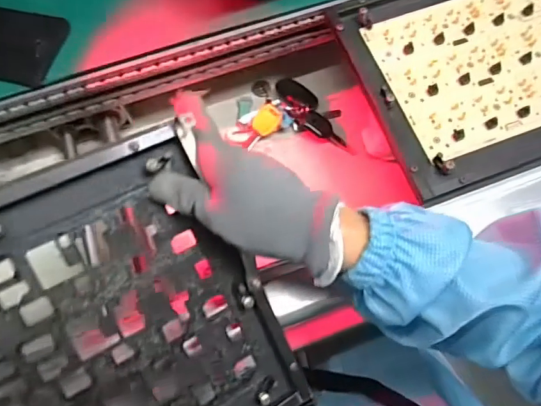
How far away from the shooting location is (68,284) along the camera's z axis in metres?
0.307

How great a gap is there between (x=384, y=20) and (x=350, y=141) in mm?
144

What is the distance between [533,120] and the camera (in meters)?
0.425

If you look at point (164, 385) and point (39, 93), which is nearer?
point (164, 385)

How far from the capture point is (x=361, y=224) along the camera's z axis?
296 mm

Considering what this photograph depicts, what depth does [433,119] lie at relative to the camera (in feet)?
1.402

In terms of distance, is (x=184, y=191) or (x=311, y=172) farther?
(x=311, y=172)

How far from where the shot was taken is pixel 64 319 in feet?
0.996

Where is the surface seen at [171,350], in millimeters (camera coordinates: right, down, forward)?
(-70, 105, 328)

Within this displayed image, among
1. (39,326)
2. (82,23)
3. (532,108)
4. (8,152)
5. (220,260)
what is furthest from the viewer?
(8,152)

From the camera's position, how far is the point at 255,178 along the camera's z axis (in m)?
0.306

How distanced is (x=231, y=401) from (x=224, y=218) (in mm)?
143

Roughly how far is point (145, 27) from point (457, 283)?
1.312 ft

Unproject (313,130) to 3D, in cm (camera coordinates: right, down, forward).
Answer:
(5.1, -8.6, 53.2)

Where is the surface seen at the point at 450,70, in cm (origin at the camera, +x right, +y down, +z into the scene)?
(18.1, -13.3, 44.4)

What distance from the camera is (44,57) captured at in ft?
1.505

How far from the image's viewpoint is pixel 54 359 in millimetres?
300

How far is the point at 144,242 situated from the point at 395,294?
17.6 cm

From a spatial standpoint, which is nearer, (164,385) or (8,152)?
(164,385)

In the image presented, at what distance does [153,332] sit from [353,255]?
0.153 metres

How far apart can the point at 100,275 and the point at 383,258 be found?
190 mm

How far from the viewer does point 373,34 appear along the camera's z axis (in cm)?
46.4

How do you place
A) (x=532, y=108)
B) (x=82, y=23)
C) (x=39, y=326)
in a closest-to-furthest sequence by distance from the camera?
(x=39, y=326) < (x=532, y=108) < (x=82, y=23)
